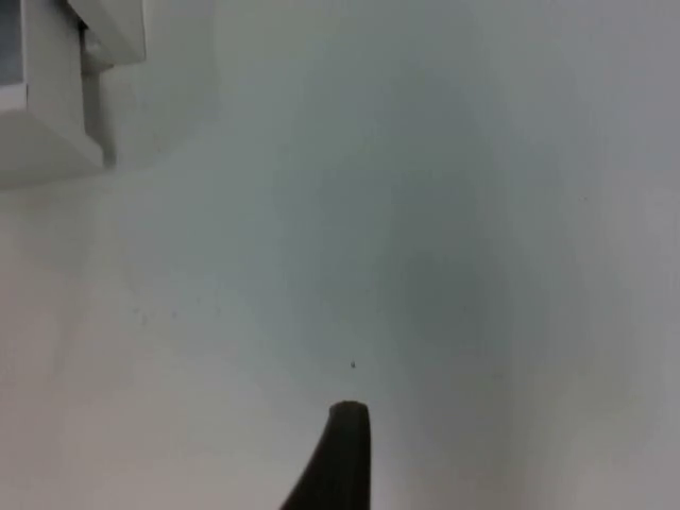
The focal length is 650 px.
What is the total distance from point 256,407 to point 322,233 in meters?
0.10

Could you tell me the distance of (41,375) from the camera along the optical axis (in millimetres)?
343

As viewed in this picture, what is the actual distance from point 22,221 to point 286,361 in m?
0.17

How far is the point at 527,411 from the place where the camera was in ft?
1.05

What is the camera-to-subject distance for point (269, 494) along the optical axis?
322 millimetres

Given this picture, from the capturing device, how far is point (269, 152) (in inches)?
14.01

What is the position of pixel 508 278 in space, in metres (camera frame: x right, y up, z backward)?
(0.087, -0.003, -0.332)

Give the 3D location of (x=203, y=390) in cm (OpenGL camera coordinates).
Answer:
(-7.0, -6.0, -33.4)

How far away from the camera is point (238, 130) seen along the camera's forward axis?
1.181 ft

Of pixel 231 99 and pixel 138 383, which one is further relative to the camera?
pixel 231 99

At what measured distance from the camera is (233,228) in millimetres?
349

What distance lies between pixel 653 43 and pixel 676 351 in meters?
0.16

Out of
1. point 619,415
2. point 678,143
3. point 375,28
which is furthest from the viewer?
point 375,28

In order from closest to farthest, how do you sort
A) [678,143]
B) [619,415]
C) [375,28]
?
1. [619,415]
2. [678,143]
3. [375,28]

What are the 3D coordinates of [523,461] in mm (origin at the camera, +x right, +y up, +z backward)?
(89, -91, -314)

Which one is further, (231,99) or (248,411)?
(231,99)

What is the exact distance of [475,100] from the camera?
0.35m

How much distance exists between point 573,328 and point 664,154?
103mm

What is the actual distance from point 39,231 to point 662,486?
0.34 m

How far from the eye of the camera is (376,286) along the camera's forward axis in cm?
33.7

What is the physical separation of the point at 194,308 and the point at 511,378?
0.546 feet

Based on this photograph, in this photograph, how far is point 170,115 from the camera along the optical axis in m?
0.36
